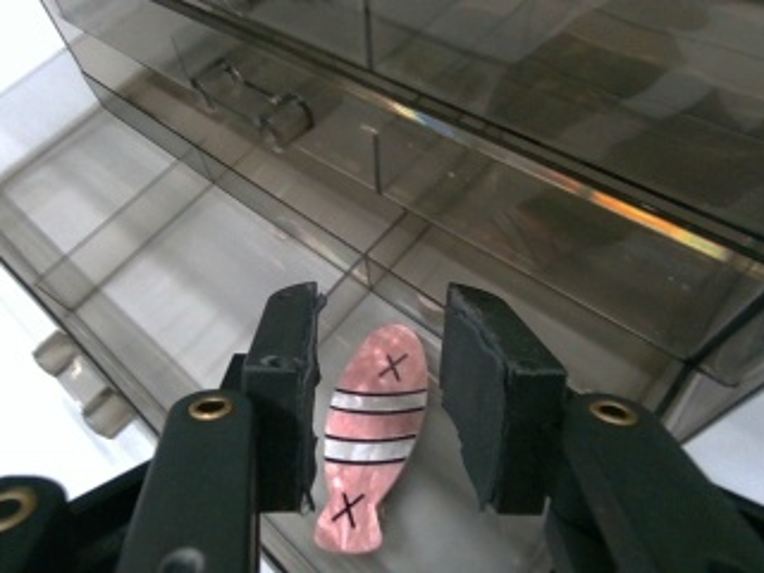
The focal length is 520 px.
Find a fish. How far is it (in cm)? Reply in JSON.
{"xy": [380, 395], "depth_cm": 13.0}
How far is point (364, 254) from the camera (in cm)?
15.3
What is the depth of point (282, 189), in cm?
17.9
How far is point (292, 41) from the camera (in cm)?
10.7
